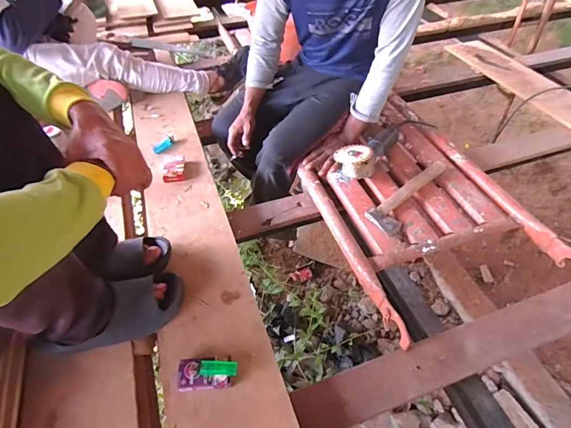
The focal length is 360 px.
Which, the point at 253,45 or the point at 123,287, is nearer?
the point at 123,287

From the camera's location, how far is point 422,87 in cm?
142.3

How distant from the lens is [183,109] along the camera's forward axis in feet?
4.04

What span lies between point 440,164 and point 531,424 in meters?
1.13

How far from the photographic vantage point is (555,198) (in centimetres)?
212.5

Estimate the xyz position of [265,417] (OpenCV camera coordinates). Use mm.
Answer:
(-33, 337, 601)

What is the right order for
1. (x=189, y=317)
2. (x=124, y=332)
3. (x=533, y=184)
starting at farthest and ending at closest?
(x=533, y=184), (x=189, y=317), (x=124, y=332)

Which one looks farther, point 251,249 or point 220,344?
point 251,249

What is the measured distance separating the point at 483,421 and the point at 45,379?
0.83 meters

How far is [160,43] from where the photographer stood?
4.716 feet

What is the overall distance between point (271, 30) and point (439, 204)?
673 millimetres

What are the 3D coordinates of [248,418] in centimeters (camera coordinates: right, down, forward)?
(-6.2, 33.8, 59.9)

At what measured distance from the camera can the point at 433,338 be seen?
2.482 ft

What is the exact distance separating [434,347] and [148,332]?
0.57 meters

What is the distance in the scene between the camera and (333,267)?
1916mm

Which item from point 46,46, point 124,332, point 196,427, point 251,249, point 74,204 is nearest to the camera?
point 74,204

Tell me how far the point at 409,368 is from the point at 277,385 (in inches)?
10.47

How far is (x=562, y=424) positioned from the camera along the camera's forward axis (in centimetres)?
134.8

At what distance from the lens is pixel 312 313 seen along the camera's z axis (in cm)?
162.2

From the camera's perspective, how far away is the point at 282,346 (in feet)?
5.51

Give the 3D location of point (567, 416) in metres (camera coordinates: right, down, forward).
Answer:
(1.063, 0.763, 1.361)

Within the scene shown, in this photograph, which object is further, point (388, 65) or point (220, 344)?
point (388, 65)

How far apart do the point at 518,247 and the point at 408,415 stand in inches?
42.24
